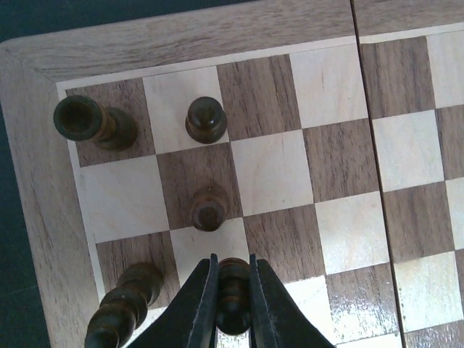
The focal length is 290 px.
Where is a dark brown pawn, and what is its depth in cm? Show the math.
Pixel: (81, 119)
Endpoints: (91, 141), (100, 105)
Size in the image = √((100 − 91)² + (141 − 105)²) = 37 px
Actual size ≈ 1.1 cm
Distance = focal length × actual size ÷ size in the image = 290 × 1.1 ÷ 37 = 8.6 cm
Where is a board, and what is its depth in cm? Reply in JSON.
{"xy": [337, 161], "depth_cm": 11.6}
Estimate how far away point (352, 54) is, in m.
0.12
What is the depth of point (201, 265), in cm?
8.3
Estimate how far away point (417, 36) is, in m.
0.12
